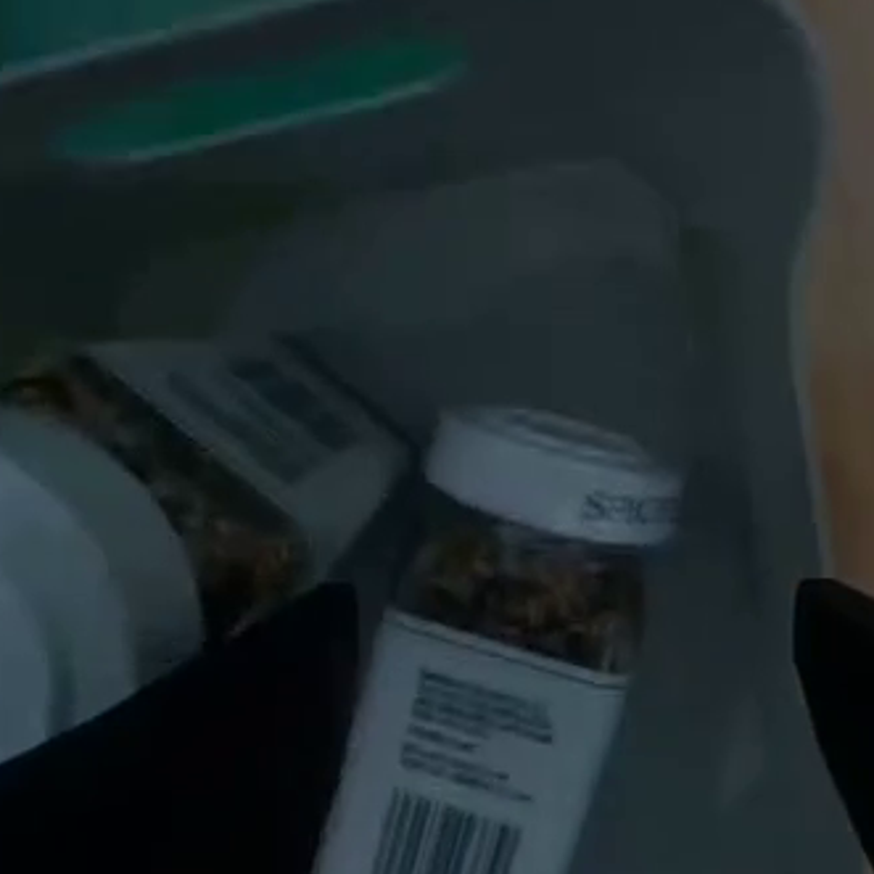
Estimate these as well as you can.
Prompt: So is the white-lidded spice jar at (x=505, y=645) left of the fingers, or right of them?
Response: left

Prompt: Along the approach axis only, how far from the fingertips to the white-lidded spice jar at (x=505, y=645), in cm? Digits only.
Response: 1.4

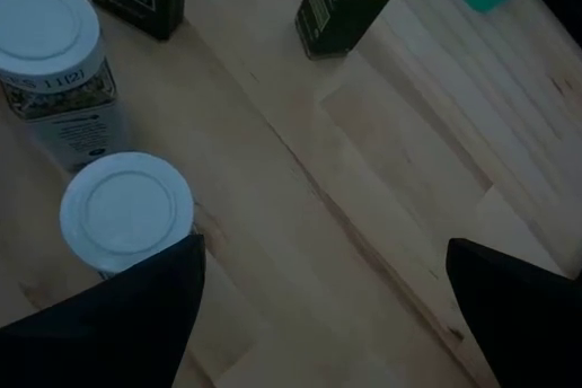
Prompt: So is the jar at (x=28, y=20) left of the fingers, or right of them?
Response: left

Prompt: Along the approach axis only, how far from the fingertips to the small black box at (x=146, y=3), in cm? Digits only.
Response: 16.7

